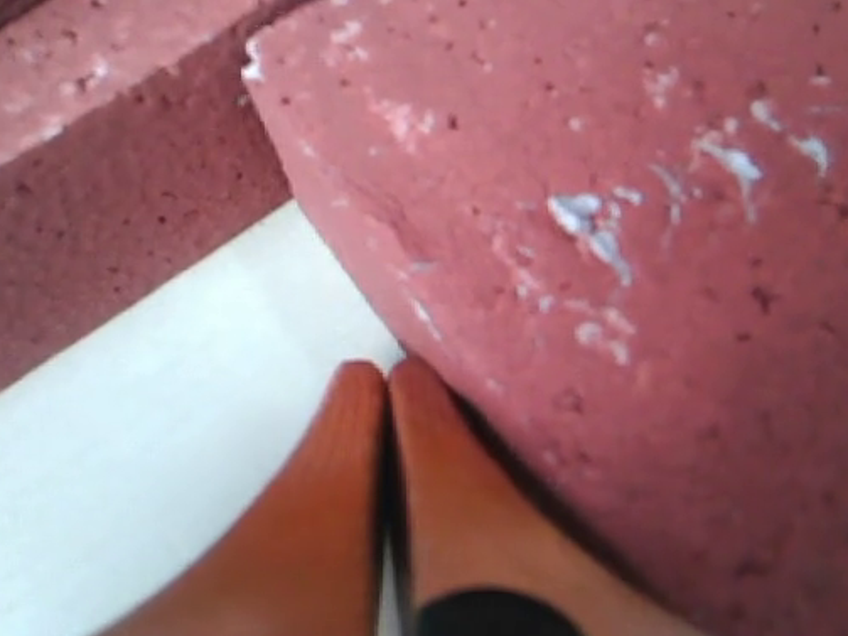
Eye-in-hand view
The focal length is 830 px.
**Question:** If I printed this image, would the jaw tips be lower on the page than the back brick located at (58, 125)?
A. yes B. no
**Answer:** A

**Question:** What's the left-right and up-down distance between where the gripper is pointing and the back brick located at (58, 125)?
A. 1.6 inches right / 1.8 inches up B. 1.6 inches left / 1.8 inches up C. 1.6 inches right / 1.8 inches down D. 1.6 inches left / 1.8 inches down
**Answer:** B

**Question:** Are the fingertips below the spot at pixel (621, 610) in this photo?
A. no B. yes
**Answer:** A

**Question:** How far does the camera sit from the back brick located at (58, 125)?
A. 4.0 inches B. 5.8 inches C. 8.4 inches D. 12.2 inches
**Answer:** A

